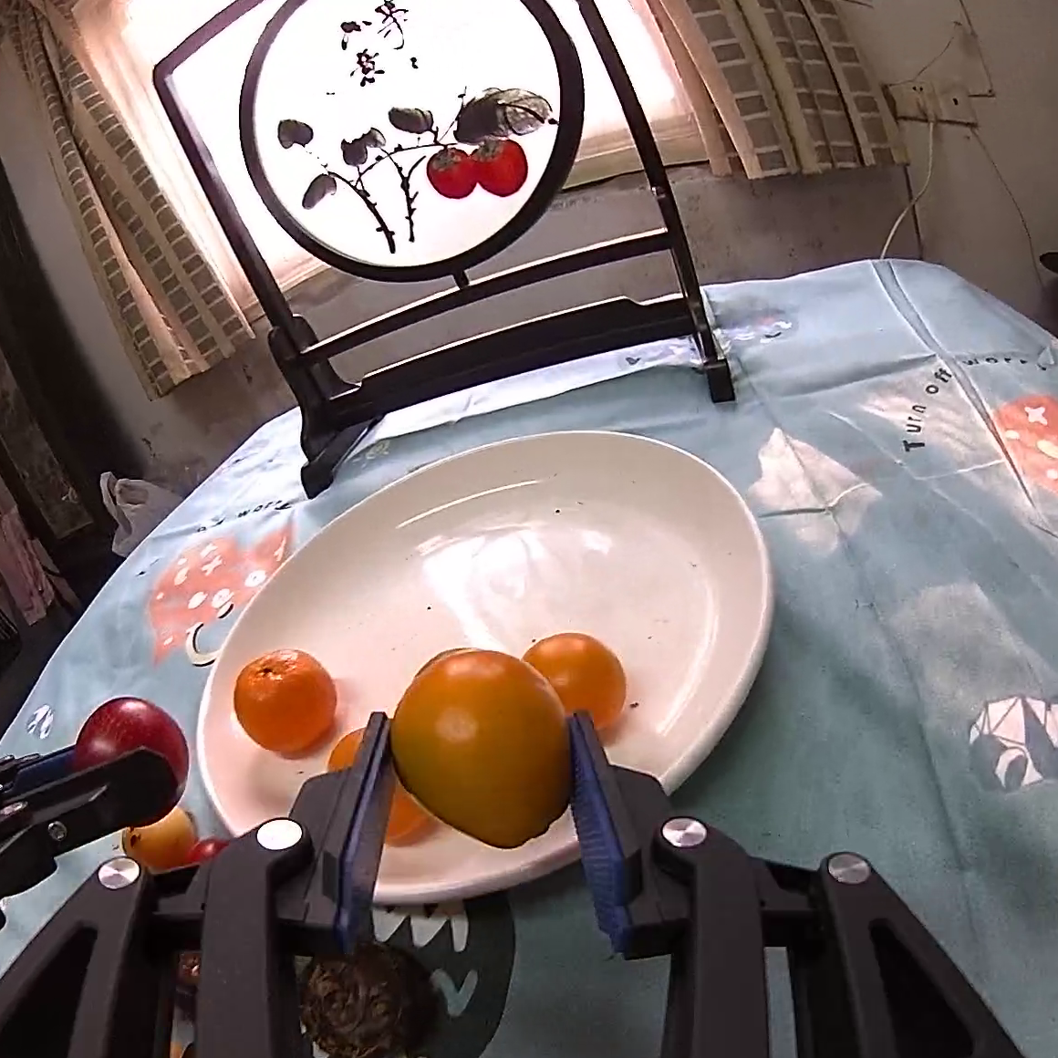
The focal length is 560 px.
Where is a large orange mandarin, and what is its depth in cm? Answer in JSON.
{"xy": [585, 672], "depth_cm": 17.2}
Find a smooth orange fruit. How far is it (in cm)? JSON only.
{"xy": [479, 730], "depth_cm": 10.2}
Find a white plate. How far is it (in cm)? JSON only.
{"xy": [620, 540], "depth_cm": 26.0}
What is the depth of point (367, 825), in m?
0.087
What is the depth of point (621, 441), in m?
0.276
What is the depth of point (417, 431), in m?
0.476
